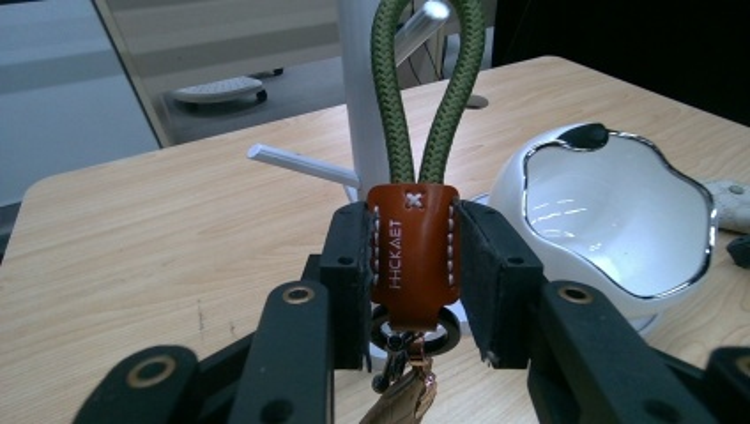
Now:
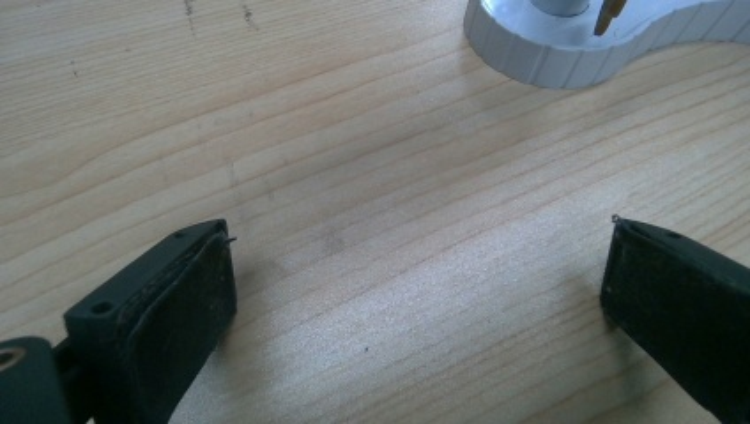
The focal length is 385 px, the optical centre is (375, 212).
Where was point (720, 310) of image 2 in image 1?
on the gripper
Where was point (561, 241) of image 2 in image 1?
out of view
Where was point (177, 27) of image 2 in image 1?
[192, 338]
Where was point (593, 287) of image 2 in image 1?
out of view
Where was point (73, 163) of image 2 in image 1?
out of view
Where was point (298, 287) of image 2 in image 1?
out of view
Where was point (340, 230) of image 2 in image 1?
out of view
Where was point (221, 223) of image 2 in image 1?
on the gripper
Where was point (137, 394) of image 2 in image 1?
on the gripper
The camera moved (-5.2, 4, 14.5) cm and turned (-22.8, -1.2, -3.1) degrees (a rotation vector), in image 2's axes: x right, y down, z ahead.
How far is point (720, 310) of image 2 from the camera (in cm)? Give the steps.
In image 1: it moves with the camera, so can't triangulate
Depth ≈ 5.9 cm
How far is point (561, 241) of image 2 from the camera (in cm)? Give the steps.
In image 1: out of view, so can't triangulate
Depth ≈ 10.3 cm
